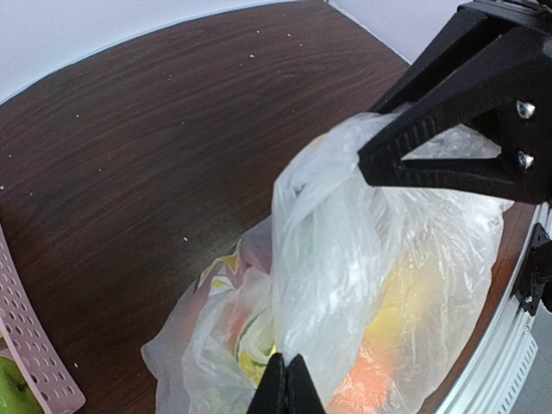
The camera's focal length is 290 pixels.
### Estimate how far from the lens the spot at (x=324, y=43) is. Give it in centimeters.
about 48.7 centimetres

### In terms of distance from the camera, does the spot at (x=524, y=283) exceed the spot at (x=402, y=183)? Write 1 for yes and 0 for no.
1

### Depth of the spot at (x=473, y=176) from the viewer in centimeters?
about 9.1 centimetres

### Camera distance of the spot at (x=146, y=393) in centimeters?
about 20.8 centimetres

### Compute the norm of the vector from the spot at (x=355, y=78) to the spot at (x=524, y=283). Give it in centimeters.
about 44.7 centimetres

